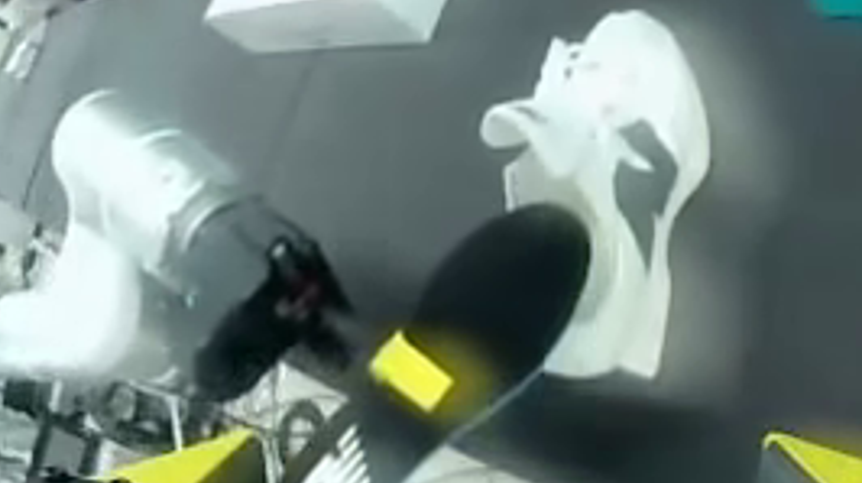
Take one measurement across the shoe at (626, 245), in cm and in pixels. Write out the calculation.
Real size: about 24.0 cm
Endpoints: (570, 42), (659, 364)
Size in pixels = sqrt((659 - 570)^2 + (364 - 42)^2) = 334 px
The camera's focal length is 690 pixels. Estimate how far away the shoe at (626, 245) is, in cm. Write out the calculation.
Depth = focal length * real size / size in pixels = 690 * 24.0 / 334 = 49.6 cm
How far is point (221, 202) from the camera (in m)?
0.408
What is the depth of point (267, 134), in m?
0.847
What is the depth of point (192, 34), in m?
1.123
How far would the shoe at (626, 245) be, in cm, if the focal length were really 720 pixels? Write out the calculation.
Depth = focal length * real size / size in pixels = 720 * 24.0 / 334 = 51.7 cm
